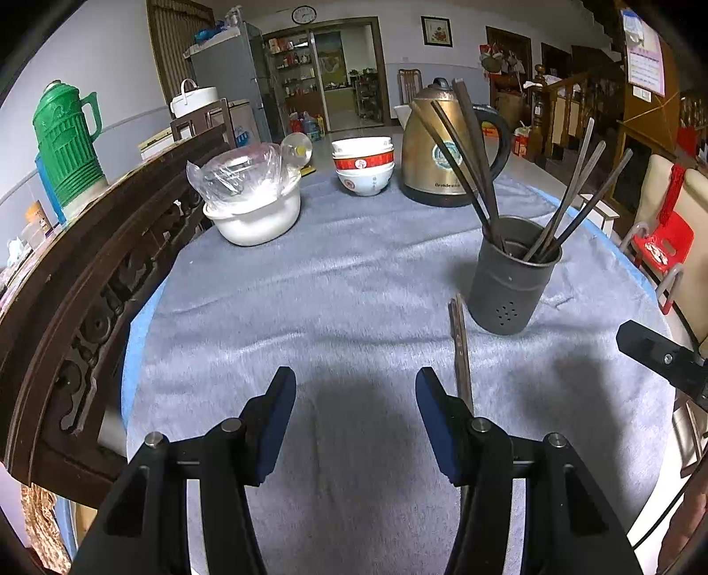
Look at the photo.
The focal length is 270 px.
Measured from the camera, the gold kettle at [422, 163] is 40.3 cm away.
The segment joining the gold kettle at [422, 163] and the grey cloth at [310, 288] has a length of 28.1 cm.
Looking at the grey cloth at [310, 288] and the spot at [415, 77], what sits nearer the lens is the grey cloth at [310, 288].
